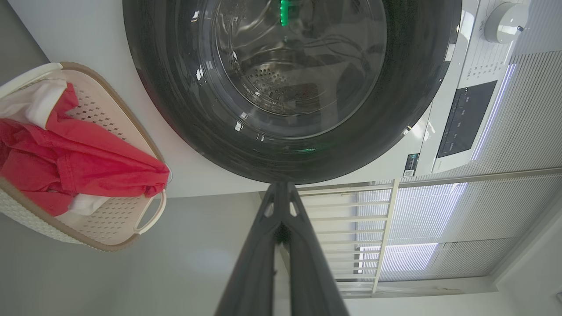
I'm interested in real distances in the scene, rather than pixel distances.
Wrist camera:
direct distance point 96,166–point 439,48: 56.2 cm
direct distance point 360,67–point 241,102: 22.4 cm
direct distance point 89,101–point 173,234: 45.8 cm
